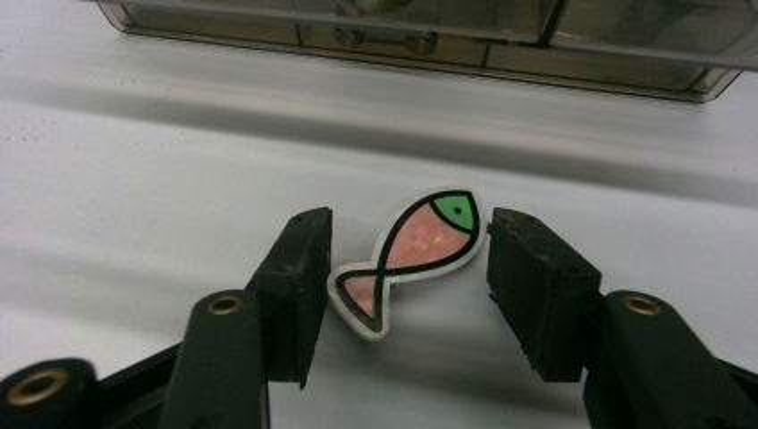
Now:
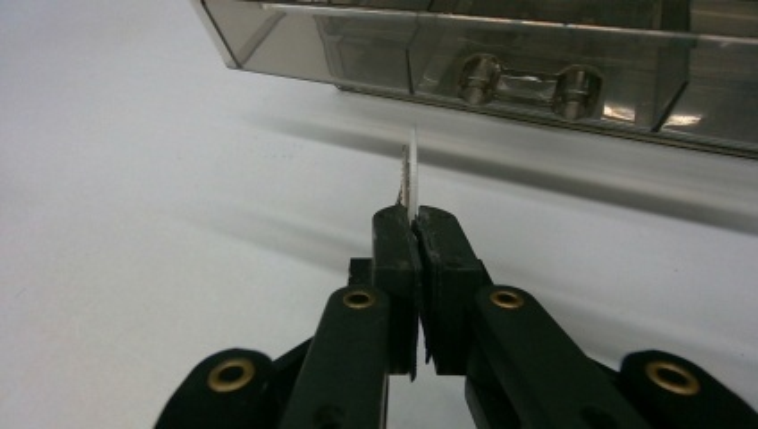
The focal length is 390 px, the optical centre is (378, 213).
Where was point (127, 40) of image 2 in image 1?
out of view
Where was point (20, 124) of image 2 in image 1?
out of view
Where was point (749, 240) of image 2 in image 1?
[658, 202]
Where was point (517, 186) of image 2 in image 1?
[374, 156]
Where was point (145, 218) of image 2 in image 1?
out of view
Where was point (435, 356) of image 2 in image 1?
on the gripper
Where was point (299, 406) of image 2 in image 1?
on the gripper
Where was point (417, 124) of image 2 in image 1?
[236, 77]
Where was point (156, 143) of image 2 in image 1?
out of view
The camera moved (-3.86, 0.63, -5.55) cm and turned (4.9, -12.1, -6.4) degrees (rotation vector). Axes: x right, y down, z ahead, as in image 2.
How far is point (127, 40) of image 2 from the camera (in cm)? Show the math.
In image 1: out of view, so can't triangulate
Depth ≈ 32.1 cm
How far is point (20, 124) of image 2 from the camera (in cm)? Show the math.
In image 1: out of view, so can't triangulate
Depth ≈ 27.3 cm
